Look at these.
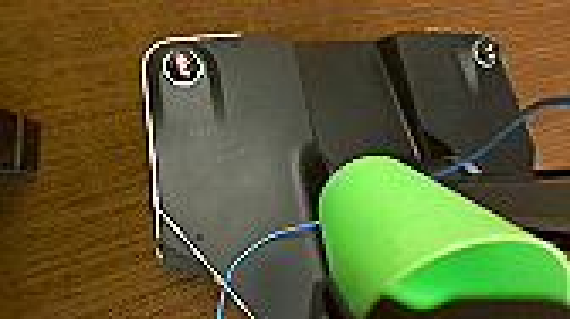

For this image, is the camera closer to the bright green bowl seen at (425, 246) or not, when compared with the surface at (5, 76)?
yes
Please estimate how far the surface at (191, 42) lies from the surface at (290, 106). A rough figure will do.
roughly 169mm
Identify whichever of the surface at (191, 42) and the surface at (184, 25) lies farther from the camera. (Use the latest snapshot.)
the surface at (184, 25)
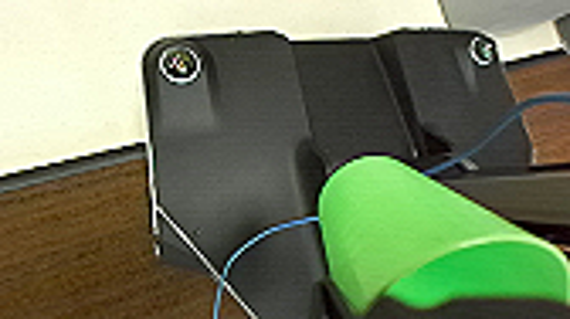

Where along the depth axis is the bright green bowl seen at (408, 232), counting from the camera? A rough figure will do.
roughly 113mm
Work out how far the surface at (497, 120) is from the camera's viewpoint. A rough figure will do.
roughly 553mm
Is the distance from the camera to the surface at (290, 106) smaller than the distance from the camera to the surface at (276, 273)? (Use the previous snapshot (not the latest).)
no
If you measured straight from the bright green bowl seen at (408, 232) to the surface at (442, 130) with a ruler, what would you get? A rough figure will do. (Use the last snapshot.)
roughly 470mm
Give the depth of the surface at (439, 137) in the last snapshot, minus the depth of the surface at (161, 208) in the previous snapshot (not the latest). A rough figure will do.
126mm
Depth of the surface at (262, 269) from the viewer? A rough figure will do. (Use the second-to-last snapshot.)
roughly 386mm
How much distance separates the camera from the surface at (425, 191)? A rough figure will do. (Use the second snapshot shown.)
roughly 138mm
